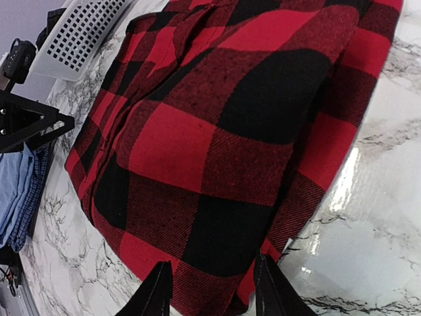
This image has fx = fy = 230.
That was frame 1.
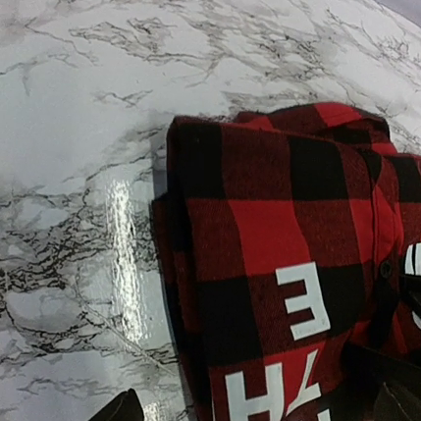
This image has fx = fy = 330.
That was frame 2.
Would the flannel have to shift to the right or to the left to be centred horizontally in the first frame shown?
Right
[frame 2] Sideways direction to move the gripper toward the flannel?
Right
